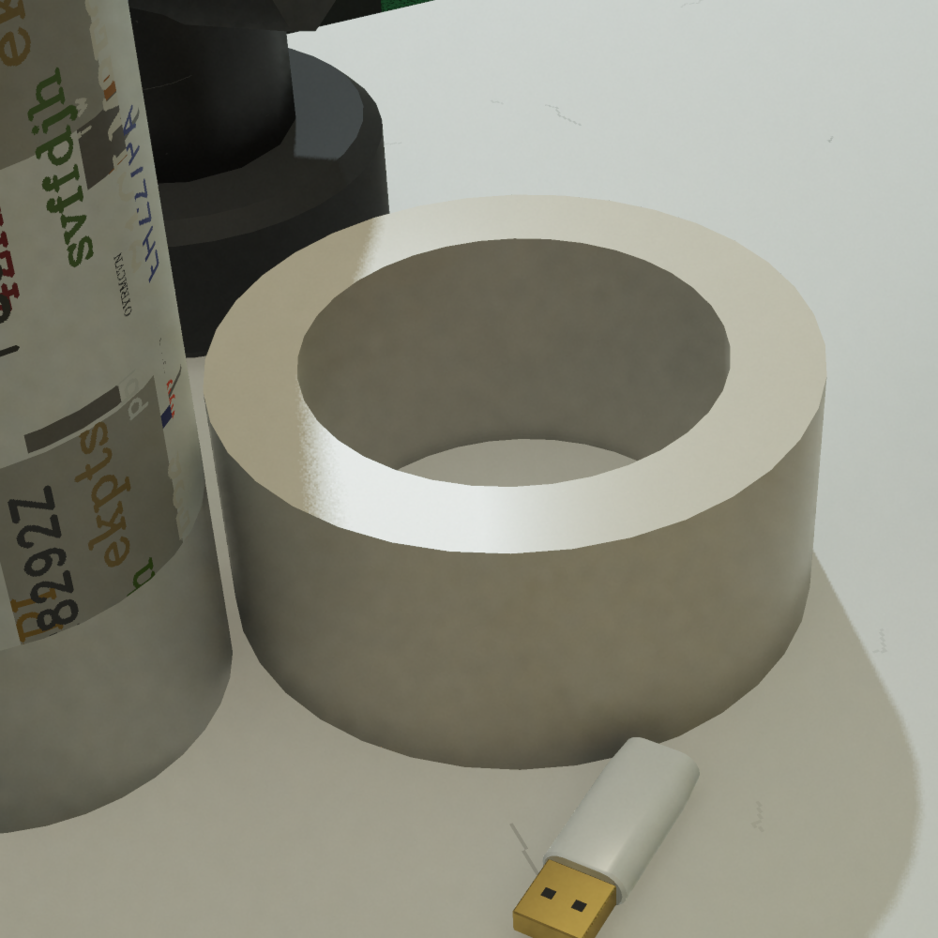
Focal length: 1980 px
- the point at (x=2, y=253) vs the plug at pixel (x=607, y=841), which is further away
= plug at pixel (x=607, y=841)
- Calculate the distance from the point at (x=120, y=932) to the plug at pixel (x=607, y=841). Give it in inches. Leave out the unit.
= 3.1
- What distance separates the point at (x=915, y=264) from the point at (x=556, y=575) in inches? Leave out the unit.
= 7.1
- Estimate the camera's range to the point at (x=556, y=575). Give it in inches. Leave out the unit.
= 12.2
- How far does the camera sit from the point at (x=120, y=932) in inches? Leave out the unit.
= 12.3
